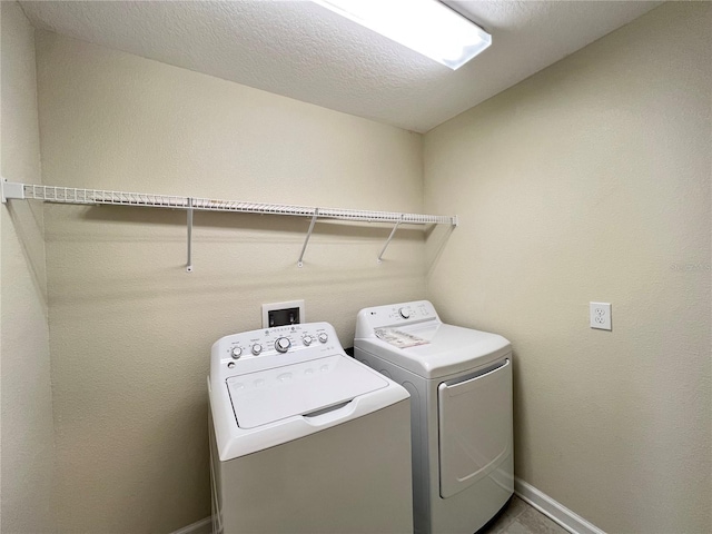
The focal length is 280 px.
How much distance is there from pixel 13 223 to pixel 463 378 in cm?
185

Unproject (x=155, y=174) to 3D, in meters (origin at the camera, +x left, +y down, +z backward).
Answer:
(0.98, -0.45, -1.35)

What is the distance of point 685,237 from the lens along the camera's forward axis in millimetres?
1072

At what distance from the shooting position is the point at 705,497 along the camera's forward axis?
3.45 ft

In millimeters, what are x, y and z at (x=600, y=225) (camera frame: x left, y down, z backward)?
(-1134, -194, -1290)

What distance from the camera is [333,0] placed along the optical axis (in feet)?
3.34

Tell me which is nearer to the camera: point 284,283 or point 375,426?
point 375,426

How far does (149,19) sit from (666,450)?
274cm

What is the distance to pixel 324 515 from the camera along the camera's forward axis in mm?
889

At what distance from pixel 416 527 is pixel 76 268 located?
1917 mm

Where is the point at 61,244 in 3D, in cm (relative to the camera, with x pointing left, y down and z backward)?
(125, -10, -118)

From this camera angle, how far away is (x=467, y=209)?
1883mm

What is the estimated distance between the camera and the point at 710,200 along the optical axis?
3.34ft

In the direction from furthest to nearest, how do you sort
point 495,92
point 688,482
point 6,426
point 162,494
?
1. point 495,92
2. point 162,494
3. point 688,482
4. point 6,426

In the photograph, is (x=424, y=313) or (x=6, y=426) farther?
(x=424, y=313)

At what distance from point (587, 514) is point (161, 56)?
9.92 feet

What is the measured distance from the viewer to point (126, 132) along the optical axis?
130cm

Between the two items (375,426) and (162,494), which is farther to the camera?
(162,494)

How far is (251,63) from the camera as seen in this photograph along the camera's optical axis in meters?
1.39

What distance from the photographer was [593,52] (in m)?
1.29

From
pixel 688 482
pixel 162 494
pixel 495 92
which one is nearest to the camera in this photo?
pixel 688 482

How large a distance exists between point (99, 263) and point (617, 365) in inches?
93.5

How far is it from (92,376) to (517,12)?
2381mm
